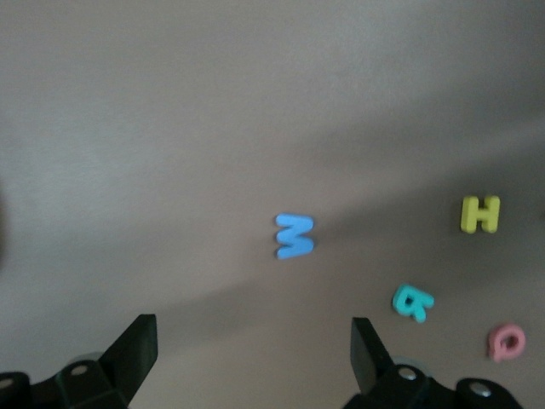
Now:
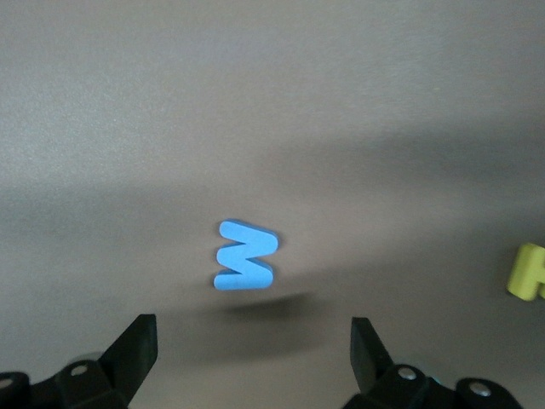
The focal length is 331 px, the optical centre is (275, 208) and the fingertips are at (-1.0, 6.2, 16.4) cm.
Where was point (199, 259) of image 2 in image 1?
[265, 242]
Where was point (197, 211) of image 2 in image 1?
[260, 210]
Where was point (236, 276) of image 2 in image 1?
[290, 248]
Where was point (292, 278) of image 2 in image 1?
[325, 242]
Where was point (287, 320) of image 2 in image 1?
[325, 272]
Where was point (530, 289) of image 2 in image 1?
[473, 223]
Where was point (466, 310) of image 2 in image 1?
[436, 246]
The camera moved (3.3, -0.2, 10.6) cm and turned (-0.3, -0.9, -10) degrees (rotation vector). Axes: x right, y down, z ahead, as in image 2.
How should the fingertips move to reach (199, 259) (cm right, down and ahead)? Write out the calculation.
Same point in image 1: (265, 242)
Lens distortion: small
With the camera's turn undone = (265, 242) rotated by (0.3, 0.9, 10) degrees = (265, 238)
Parallax in x = 265 - 199 = 66 px
Pixels from centre = 265 - 275 = -10 px
Depth = (focal length * move right - pixels from centre * move ahead) / parallax = (331 * 3.3 - (-10) * 10.6) / 66 = (1092.3 - (-106)) / 66 = 1198.3 / 66 = 18.2 cm
Right of the camera = (x - centre x) * depth / focal length = (199 - 275) * 18.2 / 331 = -4.2 cm
Down from the camera = (y - centre y) * depth / focal length = (259 - 208) * 18.2 / 331 = 2.8 cm
From the fingertips = (right, down, depth) - fingertips = (-4.2, 2.8, 18.2) - (-1.0, 6.2, 16.4) = (-3.2, -3.4, 1.8) cm
Between the fingers? no
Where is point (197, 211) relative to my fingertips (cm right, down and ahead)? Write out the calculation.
Same point in image 1: (260, 210)
Lens distortion: small
With the camera's turn undone = (260, 210) rotated by (0.3, 0.9, 10) degrees = (265, 206)
Parallax in x = 265 - 197 = 68 px
Pixels from centre = 265 - 275 = -10 px
Depth = (focal length * move right - pixels from centre * move ahead) / parallax = (331 * 3.3 - (-10) * 10.6) / 68 = (1092.3 - (-106)) / 68 = 1198.3 / 68 = 17.6 cm
Right of the camera = (x - centre x) * depth / focal length = (197 - 275) * 17.6 / 331 = -4.1 cm
Down from the camera = (y - centre y) * depth / focal length = (211 - 208) * 17.6 / 331 = 0.2 cm
From the fingertips = (right, down, depth) - fingertips = (-4.1, 0.2, 17.6) - (-1.0, 6.2, 16.4) = (-3.1, -6.0, 1.2) cm
Between the fingers? no
